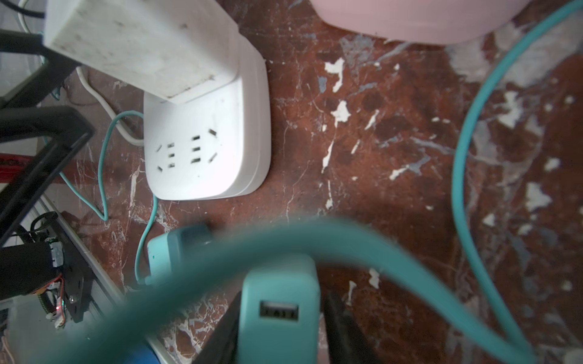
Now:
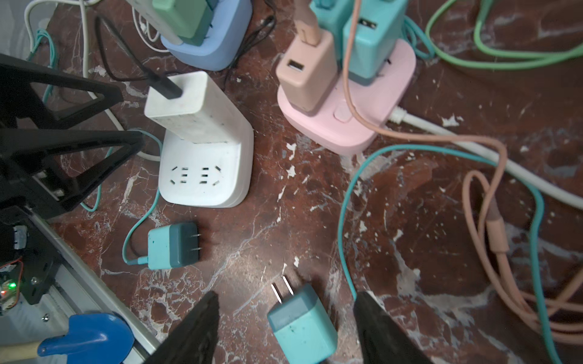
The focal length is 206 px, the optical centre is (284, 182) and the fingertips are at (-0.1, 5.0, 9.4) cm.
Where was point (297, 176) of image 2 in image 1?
[353, 119]
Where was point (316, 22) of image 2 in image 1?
out of view
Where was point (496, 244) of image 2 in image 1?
out of view
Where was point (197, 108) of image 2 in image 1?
out of view
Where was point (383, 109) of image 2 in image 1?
out of view
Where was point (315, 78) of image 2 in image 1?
out of view
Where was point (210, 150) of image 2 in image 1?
[198, 105]
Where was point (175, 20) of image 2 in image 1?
out of view
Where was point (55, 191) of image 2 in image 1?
out of view
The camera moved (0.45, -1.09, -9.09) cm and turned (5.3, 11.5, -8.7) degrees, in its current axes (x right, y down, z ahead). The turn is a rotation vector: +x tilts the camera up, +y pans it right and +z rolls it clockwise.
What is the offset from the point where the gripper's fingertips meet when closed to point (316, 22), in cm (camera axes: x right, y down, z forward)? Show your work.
Match in image 1: out of view, so can't triangulate
Depth: about 12.0 cm
Right of the camera: about 1.9 cm
Down from the camera: about -8.8 cm
From the fingertips = (right, down, depth) - fingertips = (1.9, -8.8, 12.0) - (-0.1, 5.0, 9.4) = (2.0, -13.8, 2.6) cm
Between the fingers? no
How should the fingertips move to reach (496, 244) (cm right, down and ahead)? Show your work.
Match in image 1: out of view, so can't triangulate
Depth: about 14.3 cm
Right of the camera: about 14.8 cm
Down from the camera: about 4.0 cm
From the fingertips = (right, down, depth) - fingertips = (14.8, 4.0, 14.3) - (-0.1, 5.0, 9.4) = (14.9, -1.0, 4.9) cm
Between the fingers? no
